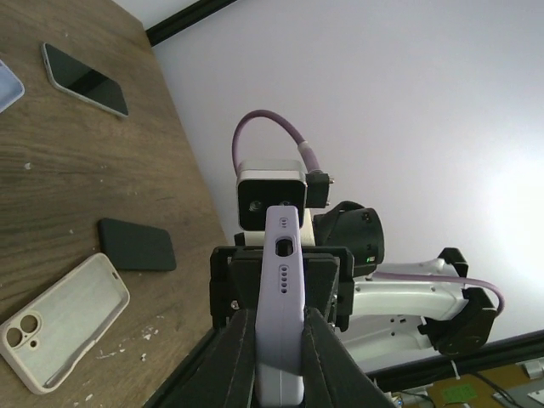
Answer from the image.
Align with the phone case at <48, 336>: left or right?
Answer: left
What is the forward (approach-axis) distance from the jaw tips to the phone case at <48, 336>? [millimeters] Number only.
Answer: 163
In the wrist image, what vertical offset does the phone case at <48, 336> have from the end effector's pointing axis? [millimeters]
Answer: 175 down
